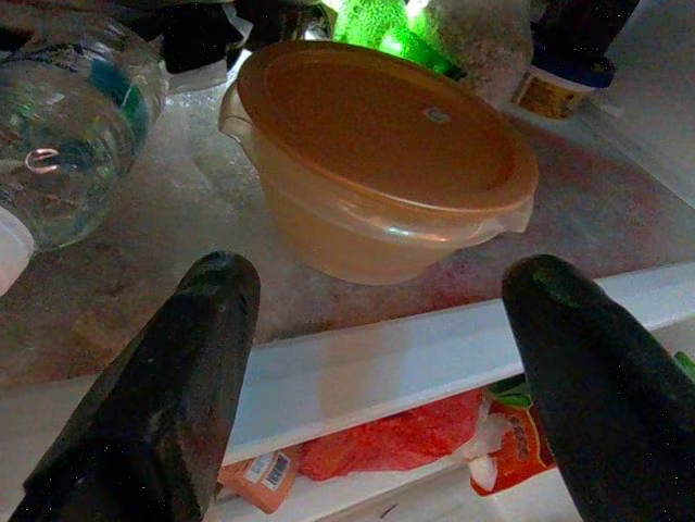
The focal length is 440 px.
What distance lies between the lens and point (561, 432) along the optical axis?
78 mm

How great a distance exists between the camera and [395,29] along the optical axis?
334 millimetres

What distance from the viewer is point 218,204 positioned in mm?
220

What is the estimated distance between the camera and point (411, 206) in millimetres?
148

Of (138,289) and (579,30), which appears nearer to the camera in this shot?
(138,289)

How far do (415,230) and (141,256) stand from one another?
0.371 ft

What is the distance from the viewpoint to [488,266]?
25.7 cm

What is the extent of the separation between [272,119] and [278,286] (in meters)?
0.075

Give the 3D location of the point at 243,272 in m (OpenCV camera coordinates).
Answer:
(-0.022, 0.002, 0.091)

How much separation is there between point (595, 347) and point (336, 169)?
99 mm

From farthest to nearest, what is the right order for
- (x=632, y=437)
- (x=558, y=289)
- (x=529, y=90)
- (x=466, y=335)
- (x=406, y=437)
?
(x=529, y=90), (x=406, y=437), (x=466, y=335), (x=558, y=289), (x=632, y=437)

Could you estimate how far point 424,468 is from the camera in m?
0.349

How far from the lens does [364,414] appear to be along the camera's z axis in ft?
0.524

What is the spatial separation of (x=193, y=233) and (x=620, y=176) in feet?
1.276

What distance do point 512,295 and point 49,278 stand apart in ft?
0.527

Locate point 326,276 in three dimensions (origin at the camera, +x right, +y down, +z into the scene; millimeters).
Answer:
(-12, 8, 211)

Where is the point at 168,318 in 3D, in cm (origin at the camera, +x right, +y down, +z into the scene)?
(-2.9, 0.9, 7.1)

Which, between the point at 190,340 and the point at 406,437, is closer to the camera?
the point at 190,340

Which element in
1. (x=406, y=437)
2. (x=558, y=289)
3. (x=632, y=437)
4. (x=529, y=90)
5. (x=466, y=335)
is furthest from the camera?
(x=529, y=90)

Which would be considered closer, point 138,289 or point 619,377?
point 619,377

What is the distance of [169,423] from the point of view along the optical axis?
5.6 cm

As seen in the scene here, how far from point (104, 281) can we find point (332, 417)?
0.330 feet

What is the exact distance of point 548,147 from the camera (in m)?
0.404
